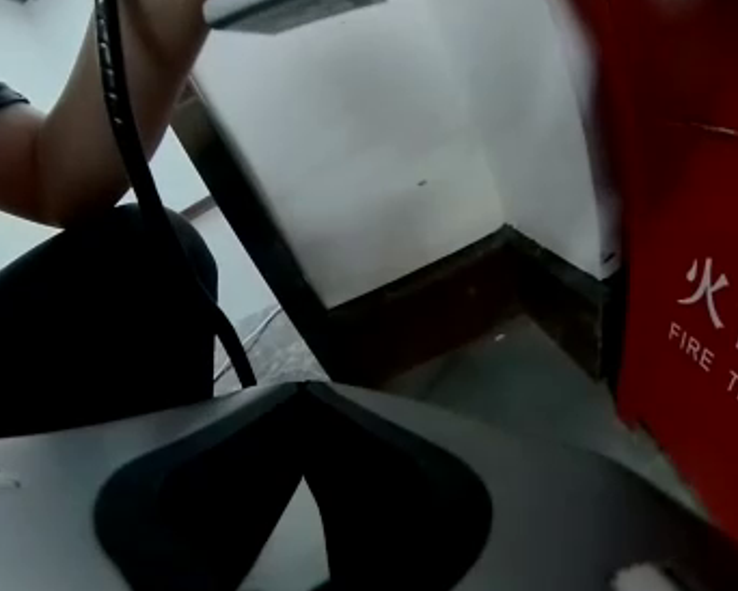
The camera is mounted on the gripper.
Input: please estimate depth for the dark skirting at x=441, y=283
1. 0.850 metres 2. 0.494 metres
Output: 2.
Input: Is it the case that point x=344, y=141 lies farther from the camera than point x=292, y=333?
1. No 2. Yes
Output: 1.
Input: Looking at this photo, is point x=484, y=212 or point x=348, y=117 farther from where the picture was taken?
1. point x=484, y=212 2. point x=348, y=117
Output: 1.
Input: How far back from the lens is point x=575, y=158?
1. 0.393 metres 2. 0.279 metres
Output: 2.
